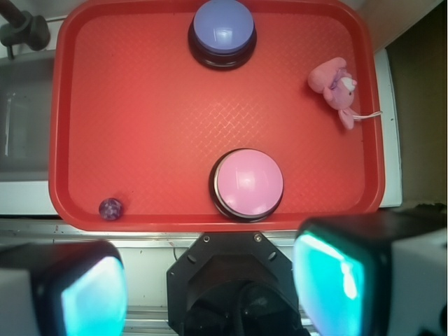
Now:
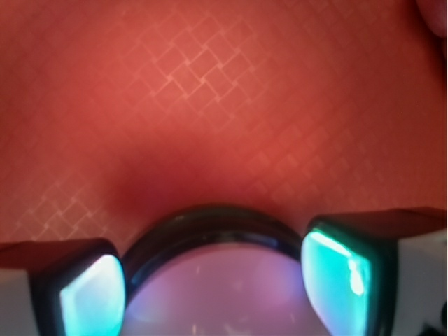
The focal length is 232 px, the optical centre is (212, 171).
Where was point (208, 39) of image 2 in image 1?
[239, 111]
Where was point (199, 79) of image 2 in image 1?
[237, 122]
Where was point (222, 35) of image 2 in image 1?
[242, 109]
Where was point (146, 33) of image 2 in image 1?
[221, 111]
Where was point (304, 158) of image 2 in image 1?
[273, 142]
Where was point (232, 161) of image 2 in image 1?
[249, 145]
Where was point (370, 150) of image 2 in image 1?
[296, 138]
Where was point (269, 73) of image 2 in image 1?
[257, 118]
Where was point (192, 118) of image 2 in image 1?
[236, 133]
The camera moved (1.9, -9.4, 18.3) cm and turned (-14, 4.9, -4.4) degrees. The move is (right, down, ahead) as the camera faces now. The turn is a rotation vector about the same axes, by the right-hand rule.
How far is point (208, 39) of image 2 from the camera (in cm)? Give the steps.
Match in image 1: (239, 111)
Lens distortion: small
Corrected for the turn = (239, 111) rotated by (14, -4.9, 4.4) degrees = (228, 48)
Shift in x = 228 − 208 = 20 px
Pixels from centre = 228 − 212 = 16 px
Depth = (focal length × move right − pixels from centre × move ahead) / shift = (232 × 1.9 − 16 × 18.3) / 20 = (440.8 − 292.8) / 20 = 148 / 20 = 7.4 cm
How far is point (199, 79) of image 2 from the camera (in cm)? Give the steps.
Match in image 1: (237, 122)
Lens distortion: small
Corrected for the turn = (237, 122) rotated by (14, -4.9, 4.4) degrees = (225, 60)
Shift in x = 225 − 199 = 26 px
Pixels from centre = 225 − 212 = 13 px
Depth = (focal length × move right − pixels from centre × move ahead) / shift = (232 × 1.9 − 13 × 18.3) / 26 = (440.8 − 237.9) / 26 = 202.9 / 26 = 7.8 cm
